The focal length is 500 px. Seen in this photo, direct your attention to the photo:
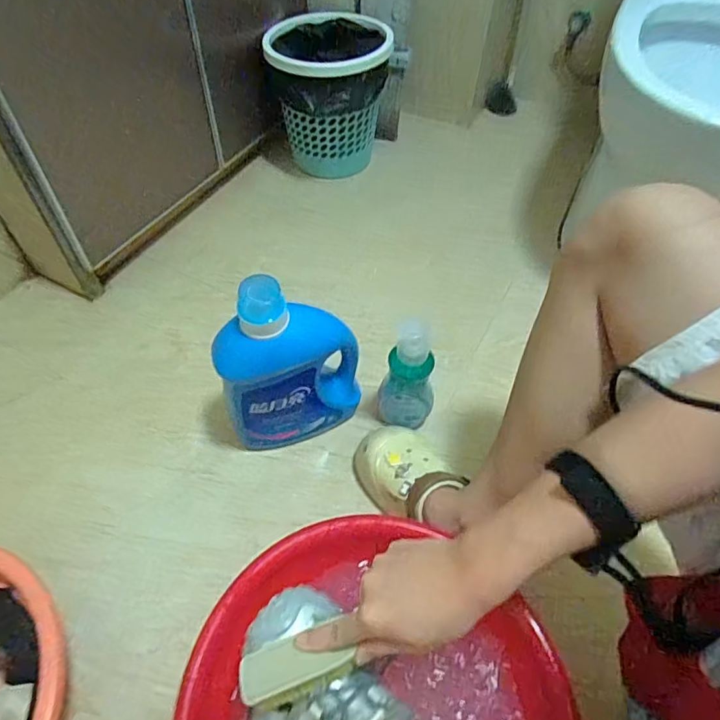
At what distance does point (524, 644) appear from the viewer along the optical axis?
558mm

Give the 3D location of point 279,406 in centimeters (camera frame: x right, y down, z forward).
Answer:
(-10.9, 6.1, 67.7)

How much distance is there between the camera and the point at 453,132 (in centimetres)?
128.6

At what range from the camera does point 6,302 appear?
91.1 centimetres

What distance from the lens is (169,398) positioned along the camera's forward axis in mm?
812

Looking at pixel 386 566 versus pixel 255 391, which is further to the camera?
pixel 255 391

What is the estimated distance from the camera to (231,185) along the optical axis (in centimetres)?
106.9

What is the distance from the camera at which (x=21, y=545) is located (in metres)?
0.672

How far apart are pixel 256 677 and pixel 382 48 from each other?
1025 mm

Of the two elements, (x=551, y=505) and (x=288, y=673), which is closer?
(x=551, y=505)

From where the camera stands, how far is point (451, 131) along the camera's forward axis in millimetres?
1282

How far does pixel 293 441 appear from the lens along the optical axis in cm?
76.3

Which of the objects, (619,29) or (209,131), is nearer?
(619,29)

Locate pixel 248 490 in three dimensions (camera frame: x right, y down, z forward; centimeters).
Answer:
(-16.1, 18.7, 73.0)

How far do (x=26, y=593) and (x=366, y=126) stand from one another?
38.59 inches

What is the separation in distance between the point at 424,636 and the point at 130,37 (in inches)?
40.44

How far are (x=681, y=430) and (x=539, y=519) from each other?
0.105 meters

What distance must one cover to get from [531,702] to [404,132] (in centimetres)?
113.2

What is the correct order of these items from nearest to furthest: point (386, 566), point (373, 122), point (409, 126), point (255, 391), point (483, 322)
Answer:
point (386, 566) → point (255, 391) → point (483, 322) → point (373, 122) → point (409, 126)

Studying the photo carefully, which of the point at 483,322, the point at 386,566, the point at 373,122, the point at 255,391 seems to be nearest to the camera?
the point at 386,566

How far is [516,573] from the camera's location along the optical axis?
35.0cm

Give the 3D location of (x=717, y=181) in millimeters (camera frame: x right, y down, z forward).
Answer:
(695, -349, 1003)

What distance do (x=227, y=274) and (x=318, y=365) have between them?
430mm
